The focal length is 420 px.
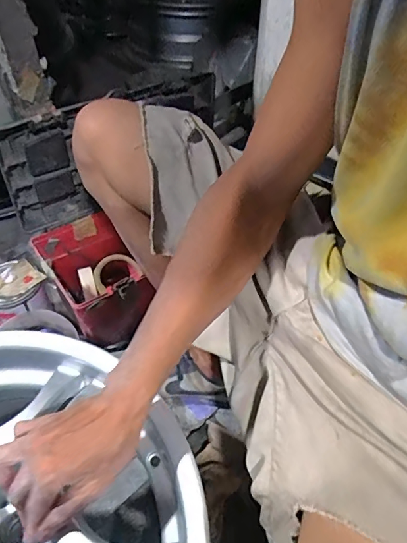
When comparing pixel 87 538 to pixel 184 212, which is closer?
pixel 87 538

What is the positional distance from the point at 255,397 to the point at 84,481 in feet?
0.617

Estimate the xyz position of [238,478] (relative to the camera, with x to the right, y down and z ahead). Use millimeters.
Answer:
(49, 288, 591)

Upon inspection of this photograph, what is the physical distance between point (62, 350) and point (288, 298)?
0.281 m

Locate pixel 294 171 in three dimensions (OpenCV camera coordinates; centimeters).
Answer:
(7.5, -8.2, 35.1)

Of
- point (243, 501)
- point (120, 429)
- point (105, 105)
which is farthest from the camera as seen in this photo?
point (243, 501)

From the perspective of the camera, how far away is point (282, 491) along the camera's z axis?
0.384 m

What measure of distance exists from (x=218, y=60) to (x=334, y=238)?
943mm

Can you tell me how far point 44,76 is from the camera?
643 millimetres

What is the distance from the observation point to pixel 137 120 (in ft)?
1.635

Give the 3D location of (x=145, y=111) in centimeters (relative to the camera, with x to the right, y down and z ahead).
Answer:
(-7.1, -19.4, 51.2)

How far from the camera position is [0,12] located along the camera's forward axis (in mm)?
551

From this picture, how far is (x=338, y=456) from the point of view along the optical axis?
356 millimetres

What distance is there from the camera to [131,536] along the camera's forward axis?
22.04 inches

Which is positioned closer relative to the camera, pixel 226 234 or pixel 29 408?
pixel 226 234

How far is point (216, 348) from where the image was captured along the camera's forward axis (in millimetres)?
526

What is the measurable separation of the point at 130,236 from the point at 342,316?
0.314m

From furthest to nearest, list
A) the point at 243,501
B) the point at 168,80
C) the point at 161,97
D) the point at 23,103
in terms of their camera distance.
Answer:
the point at 168,80 → the point at 161,97 → the point at 23,103 → the point at 243,501

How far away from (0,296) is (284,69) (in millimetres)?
565

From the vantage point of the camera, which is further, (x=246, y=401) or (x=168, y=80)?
(x=168, y=80)

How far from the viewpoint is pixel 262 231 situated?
0.404 m

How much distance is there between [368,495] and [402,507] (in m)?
0.026

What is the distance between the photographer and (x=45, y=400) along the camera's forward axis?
468 millimetres
